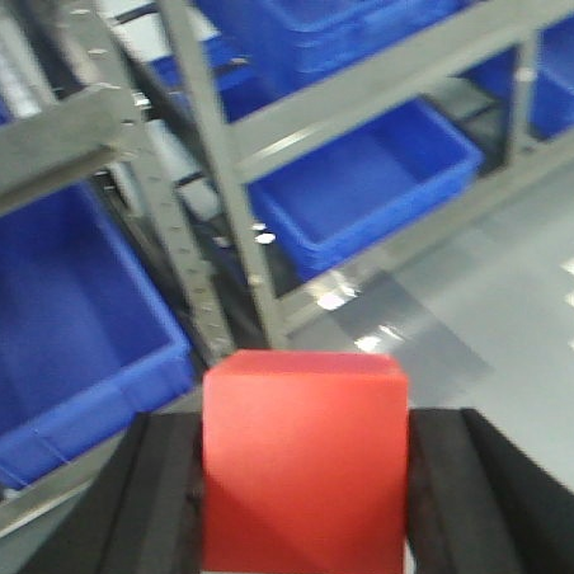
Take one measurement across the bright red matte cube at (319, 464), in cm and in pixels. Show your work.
Actual size ≈ 3.4 cm
Endpoints: (202, 462), (407, 466)
Size in the image = √((407 − 202)² + (466 − 462)²) = 205 px
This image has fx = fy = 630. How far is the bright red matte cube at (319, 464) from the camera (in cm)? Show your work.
Depth = focal length × actual size / size in the image = 630 × 3.4 / 205 = 10.4 cm
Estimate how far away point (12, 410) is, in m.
1.080
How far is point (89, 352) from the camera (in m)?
1.135
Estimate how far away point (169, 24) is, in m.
0.795
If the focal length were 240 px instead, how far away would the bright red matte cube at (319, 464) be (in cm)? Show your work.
Depth = focal length × actual size / size in the image = 240 × 3.4 / 205 = 4.0 cm
